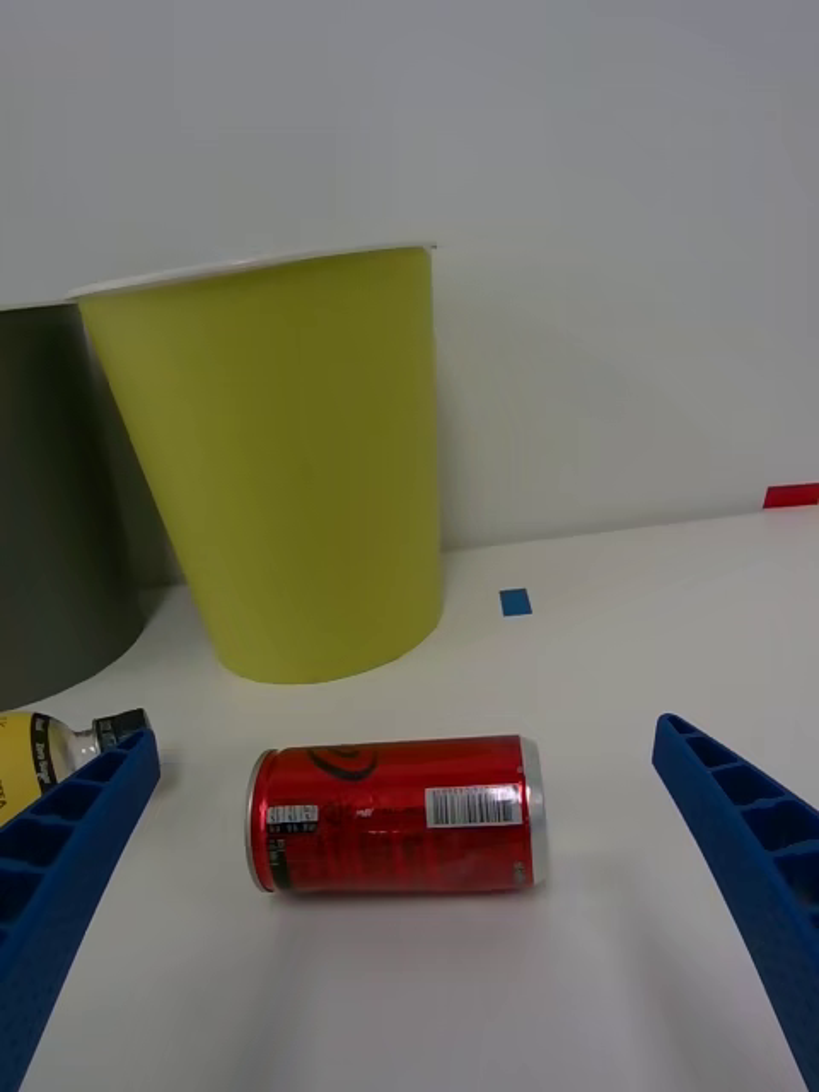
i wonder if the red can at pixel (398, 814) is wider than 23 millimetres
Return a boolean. true
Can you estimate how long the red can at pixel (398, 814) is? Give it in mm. About 104 millimetres.
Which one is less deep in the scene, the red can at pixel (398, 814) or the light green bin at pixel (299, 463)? The red can, I think.
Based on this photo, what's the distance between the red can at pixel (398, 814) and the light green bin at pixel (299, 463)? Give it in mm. About 180 millimetres.
